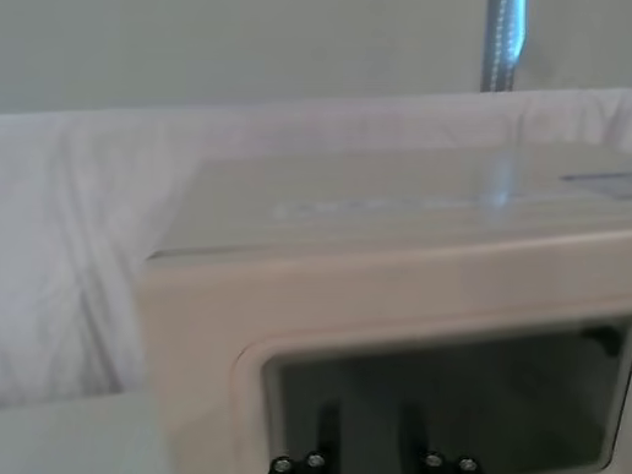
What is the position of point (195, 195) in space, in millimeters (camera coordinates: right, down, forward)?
(-87, -30, 357)

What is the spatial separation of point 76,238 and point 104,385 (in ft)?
0.651

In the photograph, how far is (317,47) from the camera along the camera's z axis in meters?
0.773

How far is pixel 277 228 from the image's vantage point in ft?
0.902

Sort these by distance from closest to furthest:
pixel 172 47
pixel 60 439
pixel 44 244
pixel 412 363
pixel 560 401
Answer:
pixel 412 363 < pixel 560 401 < pixel 60 439 < pixel 44 244 < pixel 172 47

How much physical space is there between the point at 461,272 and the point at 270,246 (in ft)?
0.321

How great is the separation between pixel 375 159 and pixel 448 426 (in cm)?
26.2

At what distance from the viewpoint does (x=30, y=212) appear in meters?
0.543

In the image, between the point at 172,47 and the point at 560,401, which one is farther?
the point at 172,47

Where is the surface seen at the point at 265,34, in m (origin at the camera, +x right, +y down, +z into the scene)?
(-0.077, -0.309, 0.757)

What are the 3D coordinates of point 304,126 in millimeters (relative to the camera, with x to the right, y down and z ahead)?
(-13, -126, 562)

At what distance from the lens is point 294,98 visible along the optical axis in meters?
0.793

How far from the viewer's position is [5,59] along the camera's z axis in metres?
0.692

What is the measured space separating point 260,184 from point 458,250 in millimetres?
188

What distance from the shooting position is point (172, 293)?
0.737 feet

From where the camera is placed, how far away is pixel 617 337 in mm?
277

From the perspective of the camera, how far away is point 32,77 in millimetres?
705

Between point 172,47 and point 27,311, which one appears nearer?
point 27,311

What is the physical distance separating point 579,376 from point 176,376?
23.5cm

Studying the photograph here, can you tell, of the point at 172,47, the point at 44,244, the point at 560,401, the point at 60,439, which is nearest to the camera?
the point at 560,401

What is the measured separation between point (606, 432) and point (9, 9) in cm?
83.9

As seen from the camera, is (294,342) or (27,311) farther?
(27,311)

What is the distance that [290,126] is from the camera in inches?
22.06
